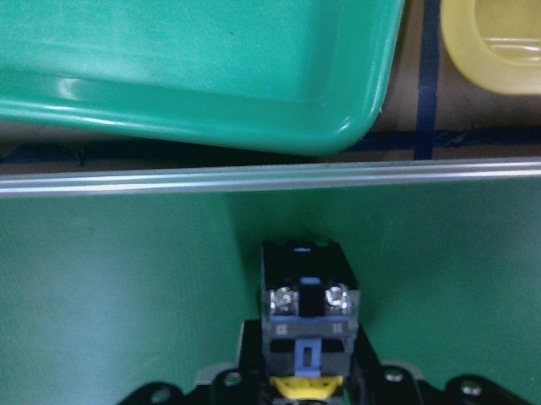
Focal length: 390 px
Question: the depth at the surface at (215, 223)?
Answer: About 14.4 centimeters

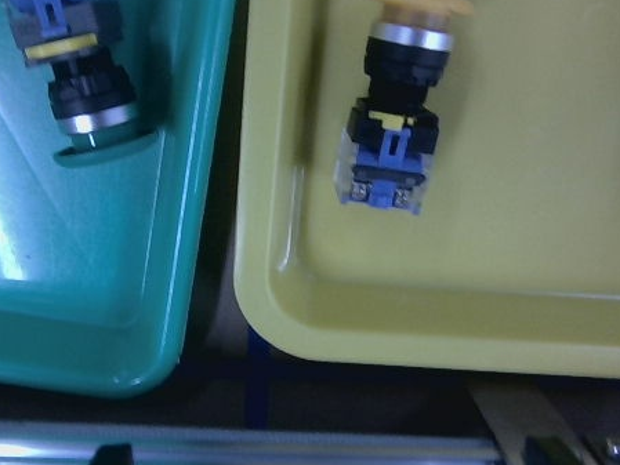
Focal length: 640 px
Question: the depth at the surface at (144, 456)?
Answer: About 23.3 centimeters

